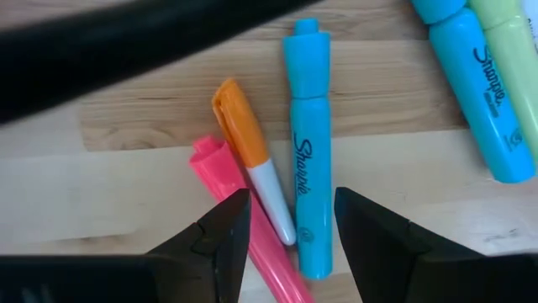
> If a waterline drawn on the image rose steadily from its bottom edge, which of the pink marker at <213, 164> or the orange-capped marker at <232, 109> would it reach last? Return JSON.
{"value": "the orange-capped marker"}
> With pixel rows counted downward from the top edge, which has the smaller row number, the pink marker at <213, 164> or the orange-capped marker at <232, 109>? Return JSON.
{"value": "the orange-capped marker"}
